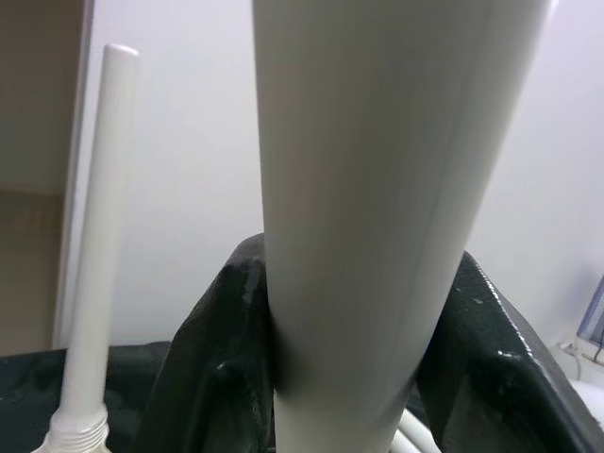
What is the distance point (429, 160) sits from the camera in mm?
61

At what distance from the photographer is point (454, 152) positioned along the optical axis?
6.1cm

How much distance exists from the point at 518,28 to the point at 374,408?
6.4 centimetres

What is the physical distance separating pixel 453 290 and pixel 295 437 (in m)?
0.043

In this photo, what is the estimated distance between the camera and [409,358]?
6.4cm

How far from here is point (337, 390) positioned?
2.61 inches

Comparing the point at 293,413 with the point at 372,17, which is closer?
the point at 372,17

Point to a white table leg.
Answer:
[377,217]

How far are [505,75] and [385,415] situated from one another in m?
0.061

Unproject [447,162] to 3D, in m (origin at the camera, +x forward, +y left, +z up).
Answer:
(0.062, -0.023, 0.010)

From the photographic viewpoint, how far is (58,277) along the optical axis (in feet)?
1.808

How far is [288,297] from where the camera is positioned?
0.060m

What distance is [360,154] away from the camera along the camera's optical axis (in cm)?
6.0

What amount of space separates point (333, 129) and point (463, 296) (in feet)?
0.111

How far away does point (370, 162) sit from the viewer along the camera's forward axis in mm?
60

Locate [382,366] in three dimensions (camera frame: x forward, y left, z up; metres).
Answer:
(0.063, -0.013, -0.023)
